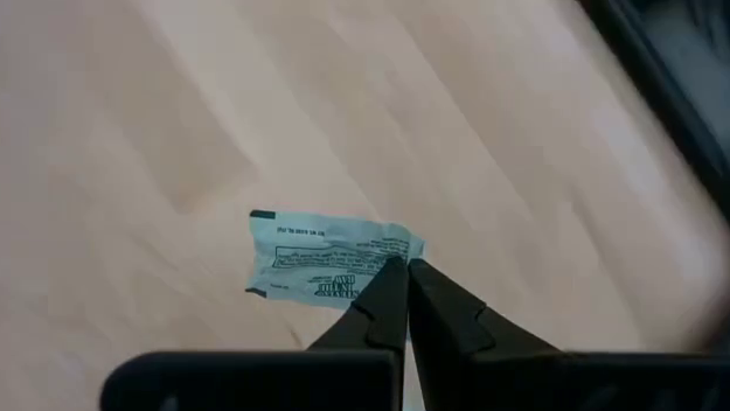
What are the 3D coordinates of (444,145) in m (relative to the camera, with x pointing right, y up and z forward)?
(0.054, 0.041, 0.258)

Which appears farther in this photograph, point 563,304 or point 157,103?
point 563,304

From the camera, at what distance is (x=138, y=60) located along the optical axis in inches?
8.23

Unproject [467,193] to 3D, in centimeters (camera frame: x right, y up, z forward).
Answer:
(7.0, 0.8, 25.8)

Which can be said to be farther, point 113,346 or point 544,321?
point 544,321

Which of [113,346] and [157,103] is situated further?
[157,103]

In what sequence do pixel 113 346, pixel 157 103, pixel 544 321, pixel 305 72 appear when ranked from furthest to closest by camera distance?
1. pixel 544 321
2. pixel 305 72
3. pixel 157 103
4. pixel 113 346

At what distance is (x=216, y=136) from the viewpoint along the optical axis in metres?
0.21

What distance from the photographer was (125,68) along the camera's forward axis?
0.21 m

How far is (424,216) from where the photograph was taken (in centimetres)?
24.5

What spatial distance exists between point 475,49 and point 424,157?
3.83 inches

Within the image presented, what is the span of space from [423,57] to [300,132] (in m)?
0.10

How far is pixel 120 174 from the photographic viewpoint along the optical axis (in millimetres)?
198

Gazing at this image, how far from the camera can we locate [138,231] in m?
0.20

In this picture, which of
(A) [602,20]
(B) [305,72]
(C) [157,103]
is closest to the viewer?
(C) [157,103]

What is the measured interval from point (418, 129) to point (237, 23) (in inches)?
5.12

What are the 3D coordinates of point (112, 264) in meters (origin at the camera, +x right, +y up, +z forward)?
(-0.128, -0.030, 0.190)

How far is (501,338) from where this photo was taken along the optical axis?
0.202ft

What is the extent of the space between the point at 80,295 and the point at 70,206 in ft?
0.15

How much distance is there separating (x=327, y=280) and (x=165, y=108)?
0.16 metres

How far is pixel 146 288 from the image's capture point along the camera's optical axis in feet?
0.63

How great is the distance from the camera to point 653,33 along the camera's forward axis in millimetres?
318

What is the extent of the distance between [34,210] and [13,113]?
50 millimetres
